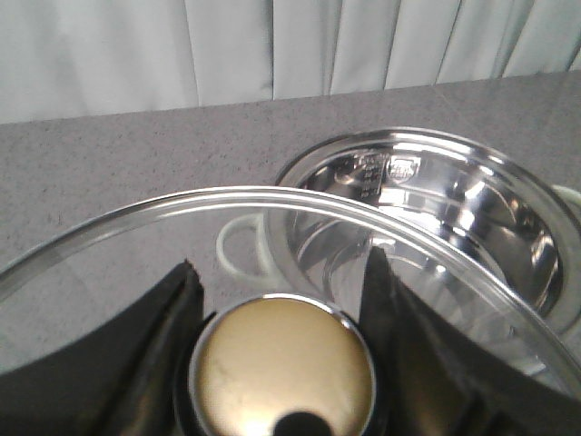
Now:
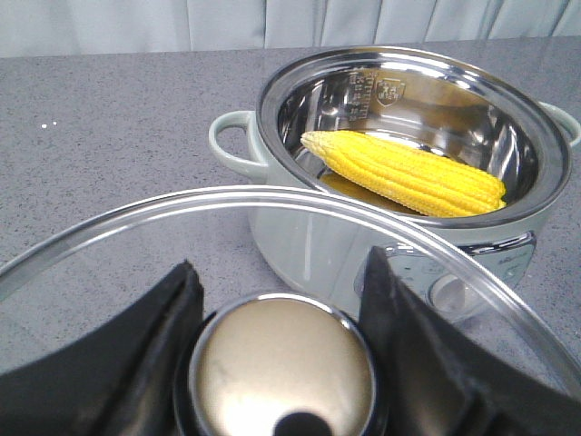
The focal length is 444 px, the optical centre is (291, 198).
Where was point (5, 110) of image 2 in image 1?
[15, 184]
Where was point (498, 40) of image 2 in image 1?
[513, 78]
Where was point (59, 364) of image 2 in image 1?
on the gripper
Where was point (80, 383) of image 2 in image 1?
on the gripper
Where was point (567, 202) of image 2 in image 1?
out of view
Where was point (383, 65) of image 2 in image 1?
[396, 146]
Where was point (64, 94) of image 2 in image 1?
[73, 163]
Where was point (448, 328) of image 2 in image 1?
on the gripper
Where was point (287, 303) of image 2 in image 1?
moved
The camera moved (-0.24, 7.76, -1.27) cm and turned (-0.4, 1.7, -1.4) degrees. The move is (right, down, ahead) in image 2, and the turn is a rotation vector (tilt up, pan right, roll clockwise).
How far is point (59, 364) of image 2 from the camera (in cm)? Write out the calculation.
Match in image 1: it moves with the camera, so can't triangulate
Depth by eye ≈ 7.1 cm
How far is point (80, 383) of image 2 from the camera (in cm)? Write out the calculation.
Match in image 1: it moves with the camera, so can't triangulate
Depth by eye ≈ 6.7 cm
